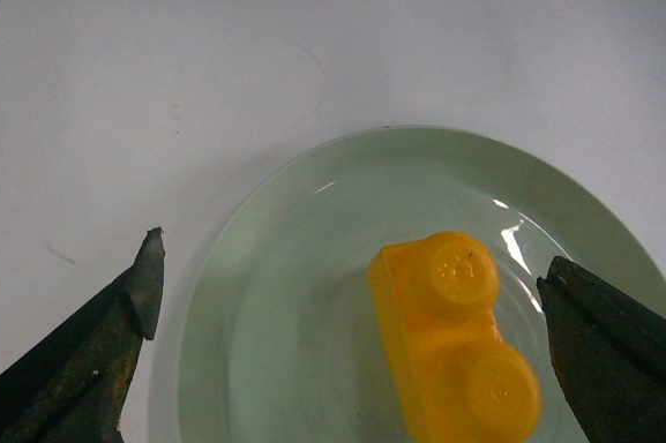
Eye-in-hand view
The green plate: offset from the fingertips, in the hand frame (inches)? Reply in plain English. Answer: 0.7 inches to the left, 2.9 inches down and 1.4 inches forward in the hand's frame.
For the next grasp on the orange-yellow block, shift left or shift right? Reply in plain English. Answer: I'd say right.
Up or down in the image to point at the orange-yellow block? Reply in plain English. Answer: Shift down, then it points at the orange-yellow block.
